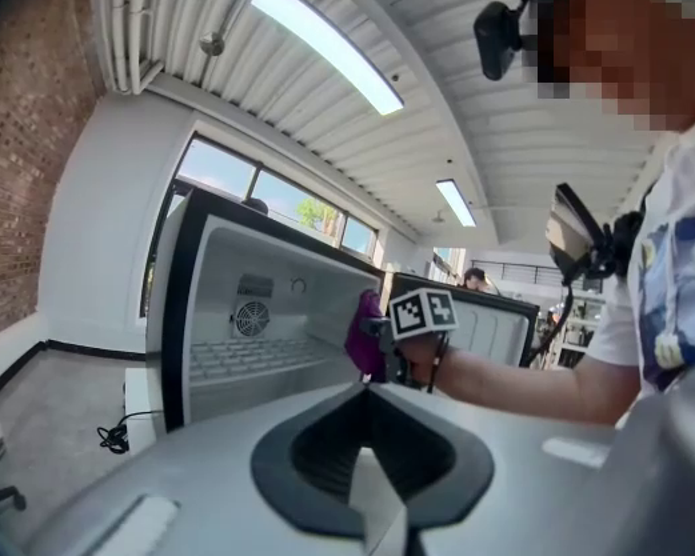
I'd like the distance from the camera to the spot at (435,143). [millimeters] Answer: 1721 millimeters
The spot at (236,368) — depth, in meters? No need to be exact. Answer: 0.25 meters
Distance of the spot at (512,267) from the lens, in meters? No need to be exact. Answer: 3.06 meters
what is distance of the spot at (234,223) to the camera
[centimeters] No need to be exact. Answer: 18 centimeters
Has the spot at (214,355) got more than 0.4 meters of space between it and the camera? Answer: No
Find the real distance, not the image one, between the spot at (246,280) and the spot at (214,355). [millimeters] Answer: 161 millimeters
